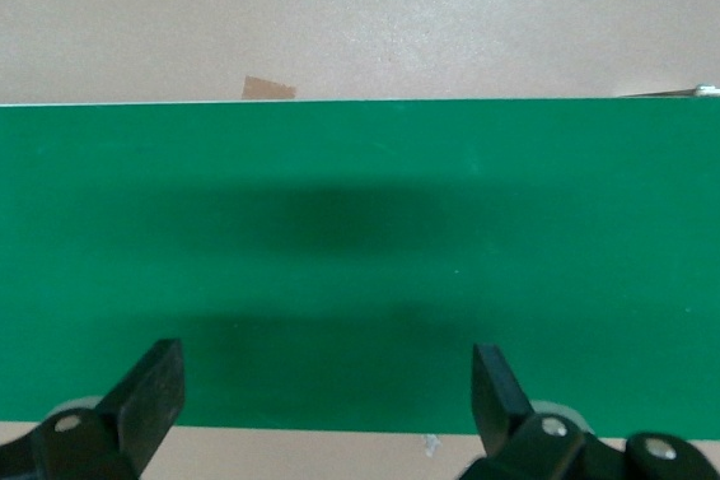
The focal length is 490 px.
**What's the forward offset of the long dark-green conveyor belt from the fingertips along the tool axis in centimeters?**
5.0

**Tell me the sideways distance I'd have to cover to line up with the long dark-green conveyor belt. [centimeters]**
left 0.4

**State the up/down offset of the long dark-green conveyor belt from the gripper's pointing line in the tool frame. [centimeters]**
up 2.3

